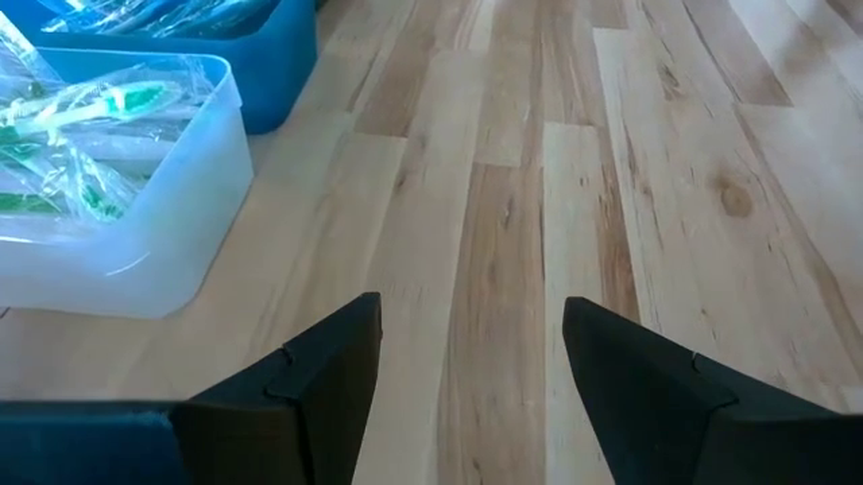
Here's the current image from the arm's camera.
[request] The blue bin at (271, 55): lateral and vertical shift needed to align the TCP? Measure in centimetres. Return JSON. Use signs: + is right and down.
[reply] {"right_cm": -11, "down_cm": -7}
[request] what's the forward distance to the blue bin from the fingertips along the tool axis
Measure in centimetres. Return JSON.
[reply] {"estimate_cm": 18}
